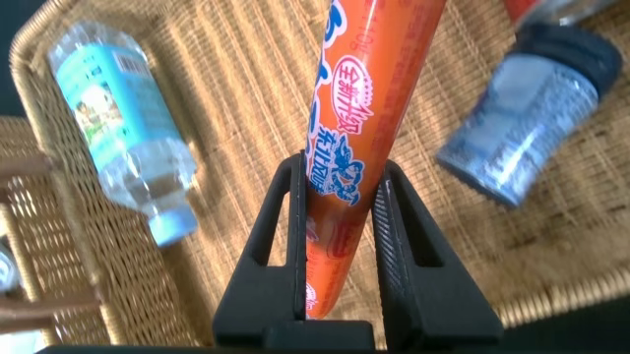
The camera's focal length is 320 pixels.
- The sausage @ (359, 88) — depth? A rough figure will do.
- about 8 cm
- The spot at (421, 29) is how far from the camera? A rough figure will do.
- about 7 cm
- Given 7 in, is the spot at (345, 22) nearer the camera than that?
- yes
